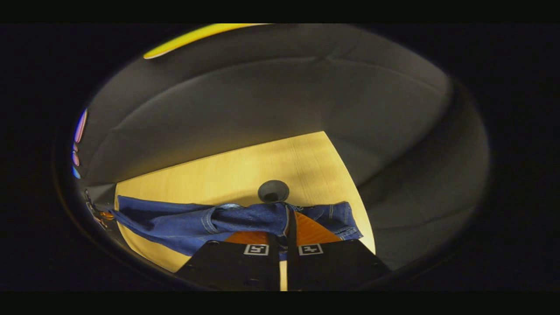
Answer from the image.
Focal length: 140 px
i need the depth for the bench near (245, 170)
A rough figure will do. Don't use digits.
Twenty-five centimetres.
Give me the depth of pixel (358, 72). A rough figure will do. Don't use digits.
Fifteen centimetres.
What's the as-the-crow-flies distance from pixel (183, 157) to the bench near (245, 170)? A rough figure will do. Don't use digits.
Sixteen centimetres.
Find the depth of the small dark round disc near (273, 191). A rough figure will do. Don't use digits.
Twenty-two centimetres.
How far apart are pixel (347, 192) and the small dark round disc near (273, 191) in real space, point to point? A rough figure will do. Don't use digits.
Twelve centimetres.
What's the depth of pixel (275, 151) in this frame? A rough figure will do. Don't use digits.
Twenty-seven centimetres.
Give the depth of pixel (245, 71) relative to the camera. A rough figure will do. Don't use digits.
Thirteen centimetres.
